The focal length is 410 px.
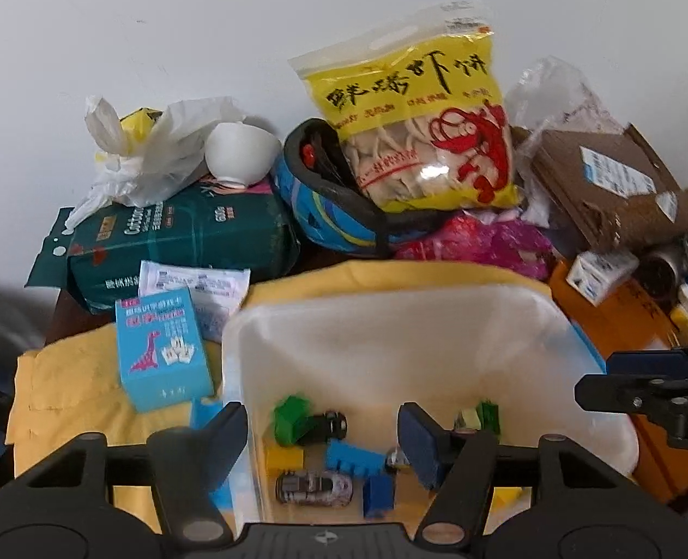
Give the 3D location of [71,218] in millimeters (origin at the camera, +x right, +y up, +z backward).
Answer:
(-334, 84, -419)

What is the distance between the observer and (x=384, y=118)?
1.606ft

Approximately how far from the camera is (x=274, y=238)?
0.46 meters

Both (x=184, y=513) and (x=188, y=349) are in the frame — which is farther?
(x=188, y=349)

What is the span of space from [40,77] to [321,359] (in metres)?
0.53

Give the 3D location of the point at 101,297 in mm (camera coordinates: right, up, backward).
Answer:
(-293, -16, -431)

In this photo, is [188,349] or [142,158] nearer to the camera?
[188,349]

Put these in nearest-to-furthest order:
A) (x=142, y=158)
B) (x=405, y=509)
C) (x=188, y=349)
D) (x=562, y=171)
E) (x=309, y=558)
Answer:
(x=309, y=558), (x=405, y=509), (x=188, y=349), (x=142, y=158), (x=562, y=171)

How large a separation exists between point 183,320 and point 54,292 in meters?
0.47

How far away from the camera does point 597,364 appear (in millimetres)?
269

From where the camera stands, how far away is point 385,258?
530 millimetres

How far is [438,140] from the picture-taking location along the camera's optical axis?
0.47m

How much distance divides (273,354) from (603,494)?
26.3 centimetres

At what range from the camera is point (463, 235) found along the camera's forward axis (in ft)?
1.67

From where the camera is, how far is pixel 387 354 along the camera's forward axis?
13.31 inches

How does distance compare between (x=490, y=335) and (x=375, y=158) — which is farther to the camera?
(x=375, y=158)

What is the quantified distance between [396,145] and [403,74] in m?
0.10

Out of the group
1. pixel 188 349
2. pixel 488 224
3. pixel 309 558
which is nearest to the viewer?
pixel 309 558

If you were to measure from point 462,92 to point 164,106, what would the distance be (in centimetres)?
39.7

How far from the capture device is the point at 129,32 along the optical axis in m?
0.41

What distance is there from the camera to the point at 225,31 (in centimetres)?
44.8

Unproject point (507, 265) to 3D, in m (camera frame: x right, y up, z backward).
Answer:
(0.209, 0.021, -0.493)

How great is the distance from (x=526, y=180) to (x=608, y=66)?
0.37 meters
